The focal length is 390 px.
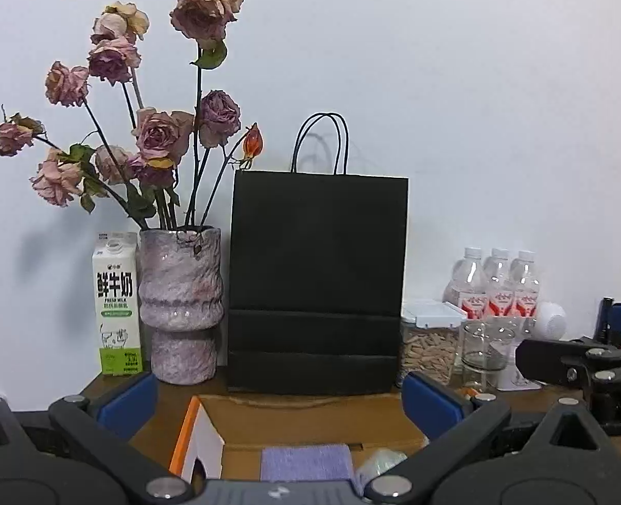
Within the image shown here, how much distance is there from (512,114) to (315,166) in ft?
1.357

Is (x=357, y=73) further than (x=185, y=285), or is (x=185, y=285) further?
(x=357, y=73)

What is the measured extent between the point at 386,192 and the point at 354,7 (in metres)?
0.380

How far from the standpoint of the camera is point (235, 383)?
0.551 meters

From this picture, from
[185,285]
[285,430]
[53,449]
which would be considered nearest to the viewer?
[53,449]

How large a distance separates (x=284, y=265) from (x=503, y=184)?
45.0 cm

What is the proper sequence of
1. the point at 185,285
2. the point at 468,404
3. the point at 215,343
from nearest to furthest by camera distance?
the point at 468,404 → the point at 185,285 → the point at 215,343

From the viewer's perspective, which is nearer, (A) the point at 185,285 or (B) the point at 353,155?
(A) the point at 185,285

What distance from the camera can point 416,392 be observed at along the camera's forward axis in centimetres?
12.6

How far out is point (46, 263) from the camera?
0.633 m

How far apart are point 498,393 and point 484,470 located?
23.73 inches

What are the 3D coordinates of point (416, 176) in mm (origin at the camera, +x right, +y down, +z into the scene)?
(189, -135, 655)

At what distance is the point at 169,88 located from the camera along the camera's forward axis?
2.008ft

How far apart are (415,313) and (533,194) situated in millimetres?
363

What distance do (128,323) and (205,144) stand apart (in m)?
0.309

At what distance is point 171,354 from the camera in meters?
0.549

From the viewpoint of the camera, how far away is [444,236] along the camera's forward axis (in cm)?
67.0

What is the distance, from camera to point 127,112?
2.003 ft

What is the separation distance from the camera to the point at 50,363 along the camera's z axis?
652 millimetres

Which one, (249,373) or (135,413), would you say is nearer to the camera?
(135,413)

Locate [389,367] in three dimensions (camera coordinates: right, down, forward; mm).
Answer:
(123, 174, 563)

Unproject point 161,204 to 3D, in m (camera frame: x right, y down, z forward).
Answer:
(-0.208, -0.069, 0.511)

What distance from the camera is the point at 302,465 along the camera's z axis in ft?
1.178
